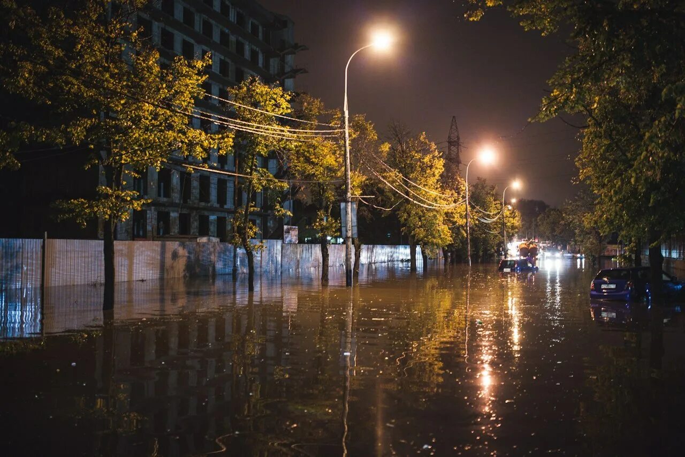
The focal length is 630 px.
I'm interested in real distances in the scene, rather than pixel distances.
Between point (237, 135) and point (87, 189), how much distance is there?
2062 cm

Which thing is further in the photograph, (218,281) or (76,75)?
(218,281)

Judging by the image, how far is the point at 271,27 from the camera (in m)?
68.2

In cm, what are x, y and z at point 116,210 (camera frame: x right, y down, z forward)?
(-653, -53, 1809)

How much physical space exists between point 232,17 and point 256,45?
4.85 meters

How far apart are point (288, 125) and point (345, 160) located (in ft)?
27.6

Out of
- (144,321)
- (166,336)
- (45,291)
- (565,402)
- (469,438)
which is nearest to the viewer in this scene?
(469,438)

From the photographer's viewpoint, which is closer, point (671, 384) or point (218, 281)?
point (671, 384)

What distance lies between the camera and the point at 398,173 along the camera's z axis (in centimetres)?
4503

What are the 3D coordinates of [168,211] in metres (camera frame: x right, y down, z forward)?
(-14.27, -1.40, 51.25)

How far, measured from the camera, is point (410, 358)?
1083 centimetres

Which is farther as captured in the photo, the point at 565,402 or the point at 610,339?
the point at 610,339

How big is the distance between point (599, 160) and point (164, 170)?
38316 millimetres

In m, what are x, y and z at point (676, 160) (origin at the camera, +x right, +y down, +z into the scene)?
(8.64, -1.76, 16.17)

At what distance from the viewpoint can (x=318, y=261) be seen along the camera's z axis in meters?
53.8

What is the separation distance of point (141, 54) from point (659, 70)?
1415 cm

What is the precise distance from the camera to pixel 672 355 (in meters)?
11.6

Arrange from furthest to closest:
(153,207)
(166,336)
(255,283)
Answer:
(153,207) → (255,283) → (166,336)

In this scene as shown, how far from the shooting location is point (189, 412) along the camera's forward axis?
23.6 ft

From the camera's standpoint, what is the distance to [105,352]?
1116 cm

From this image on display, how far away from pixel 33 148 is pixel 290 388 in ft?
127

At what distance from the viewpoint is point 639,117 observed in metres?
18.7

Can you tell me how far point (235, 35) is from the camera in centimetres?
6203
